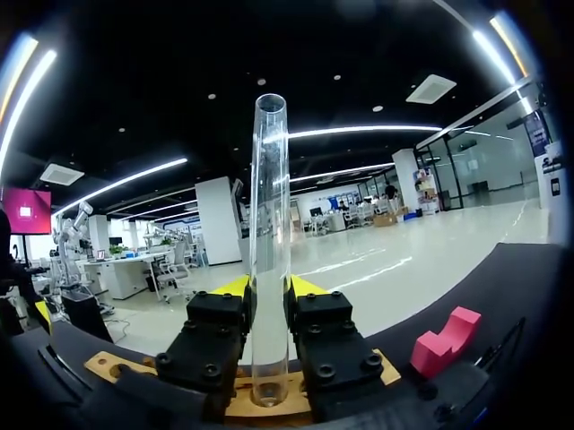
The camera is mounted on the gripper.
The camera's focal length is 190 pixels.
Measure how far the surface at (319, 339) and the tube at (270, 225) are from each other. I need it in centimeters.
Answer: 6.3 cm
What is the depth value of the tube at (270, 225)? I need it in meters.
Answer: 0.101 m
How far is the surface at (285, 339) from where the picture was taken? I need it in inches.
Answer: 3.6 in
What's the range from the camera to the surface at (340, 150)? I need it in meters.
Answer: 4.889 m
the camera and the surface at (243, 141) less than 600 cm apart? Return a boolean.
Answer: True
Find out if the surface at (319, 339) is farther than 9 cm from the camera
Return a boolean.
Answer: False
